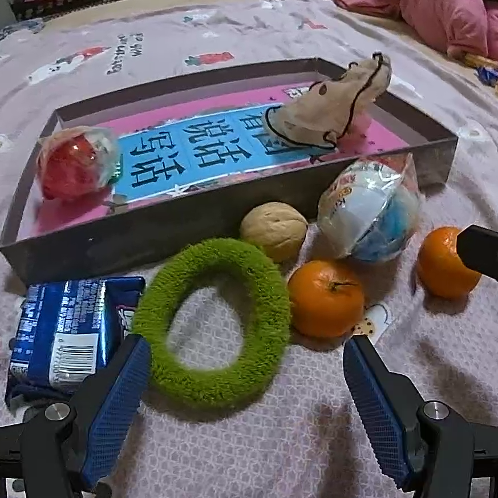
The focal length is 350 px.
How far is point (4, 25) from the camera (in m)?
1.08
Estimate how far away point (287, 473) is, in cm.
11.2
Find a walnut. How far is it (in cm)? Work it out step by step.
Location: (273, 231)
Edges: (249, 211), (301, 248)
Size in pixels = √((301 − 249)² + (248 − 211)²) = 64 px
Physical size ≈ 3.2 cm
Distance from the camera = focal length × physical size / size in pixels = 350 × 3.2 / 64 = 17.5 cm
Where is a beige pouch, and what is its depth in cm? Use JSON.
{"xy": [332, 104], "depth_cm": 21.5}
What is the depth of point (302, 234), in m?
0.18
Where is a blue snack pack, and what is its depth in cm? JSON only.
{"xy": [64, 333], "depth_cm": 13.6}
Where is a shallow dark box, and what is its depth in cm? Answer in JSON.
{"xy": [164, 222], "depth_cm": 17.8}
